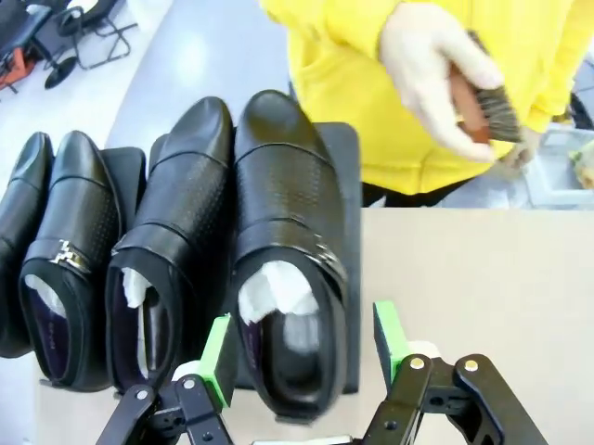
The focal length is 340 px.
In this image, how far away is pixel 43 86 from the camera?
212.5 centimetres

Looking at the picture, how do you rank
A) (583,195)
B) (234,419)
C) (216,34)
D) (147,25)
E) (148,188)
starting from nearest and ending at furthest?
(148,188), (234,419), (583,195), (216,34), (147,25)

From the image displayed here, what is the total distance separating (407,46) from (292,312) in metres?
0.215

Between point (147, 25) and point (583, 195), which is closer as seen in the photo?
point (583, 195)

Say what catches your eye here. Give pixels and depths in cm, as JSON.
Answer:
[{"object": "stand", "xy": [344, 168], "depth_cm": 30.0}]

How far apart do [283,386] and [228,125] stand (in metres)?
0.223

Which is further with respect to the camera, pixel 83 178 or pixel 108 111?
pixel 108 111

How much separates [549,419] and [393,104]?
1.484 ft

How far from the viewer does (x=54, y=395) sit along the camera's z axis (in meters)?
0.355

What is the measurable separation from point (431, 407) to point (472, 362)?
0.019 meters

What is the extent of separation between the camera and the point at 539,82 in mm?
341

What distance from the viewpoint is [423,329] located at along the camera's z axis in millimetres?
346

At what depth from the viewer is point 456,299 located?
353 mm

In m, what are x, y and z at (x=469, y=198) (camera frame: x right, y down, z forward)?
(0.741, -0.126, 1.333)

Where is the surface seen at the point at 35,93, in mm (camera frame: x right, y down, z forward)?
(-2280, -1170, 2116)

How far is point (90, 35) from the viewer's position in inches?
88.42

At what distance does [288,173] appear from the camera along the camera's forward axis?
245 mm

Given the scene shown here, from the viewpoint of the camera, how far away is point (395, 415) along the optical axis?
3.02 inches
